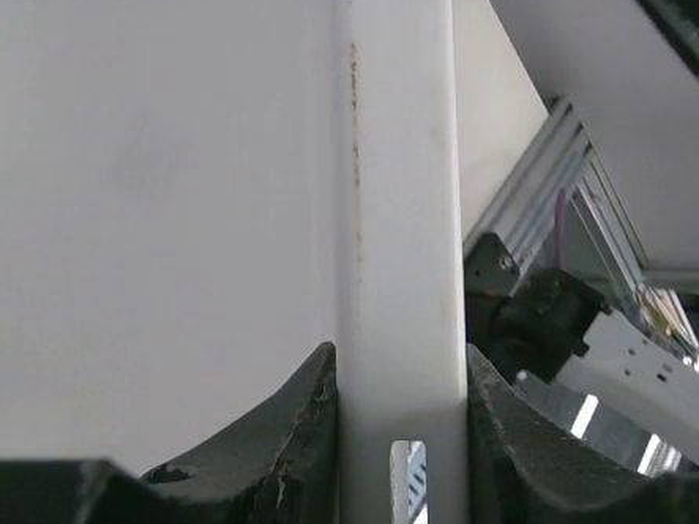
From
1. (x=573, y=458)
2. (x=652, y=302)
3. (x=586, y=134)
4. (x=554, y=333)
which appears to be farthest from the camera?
(x=652, y=302)

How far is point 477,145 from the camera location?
24.31 inches

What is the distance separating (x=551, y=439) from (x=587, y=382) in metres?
0.430

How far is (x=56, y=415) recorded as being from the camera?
27.7 centimetres

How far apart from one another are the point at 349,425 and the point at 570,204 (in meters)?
0.675

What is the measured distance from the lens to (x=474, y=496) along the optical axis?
0.092 m

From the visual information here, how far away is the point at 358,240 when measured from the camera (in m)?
0.109

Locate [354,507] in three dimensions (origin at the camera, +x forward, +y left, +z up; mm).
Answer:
(105, -1, -42)

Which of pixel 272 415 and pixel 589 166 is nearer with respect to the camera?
pixel 272 415

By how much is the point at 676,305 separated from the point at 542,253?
341 millimetres

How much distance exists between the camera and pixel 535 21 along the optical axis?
0.662 metres

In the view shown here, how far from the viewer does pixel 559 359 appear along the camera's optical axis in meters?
0.478

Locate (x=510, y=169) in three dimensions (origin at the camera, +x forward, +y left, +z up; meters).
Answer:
(0.651, -0.172, 0.098)

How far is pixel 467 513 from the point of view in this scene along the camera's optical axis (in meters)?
0.099

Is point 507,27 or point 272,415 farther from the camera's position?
point 507,27

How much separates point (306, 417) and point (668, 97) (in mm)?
674

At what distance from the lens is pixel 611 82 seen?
0.665 m

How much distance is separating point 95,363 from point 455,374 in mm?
220

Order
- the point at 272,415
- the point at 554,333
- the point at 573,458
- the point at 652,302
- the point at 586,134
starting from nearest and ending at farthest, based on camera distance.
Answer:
the point at 573,458
the point at 272,415
the point at 554,333
the point at 586,134
the point at 652,302

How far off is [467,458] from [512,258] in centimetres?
56.5

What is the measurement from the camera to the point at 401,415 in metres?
0.106

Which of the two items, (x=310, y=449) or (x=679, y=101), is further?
(x=679, y=101)

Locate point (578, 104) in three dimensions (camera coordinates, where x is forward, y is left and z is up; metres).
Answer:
(0.712, -0.270, 0.185)
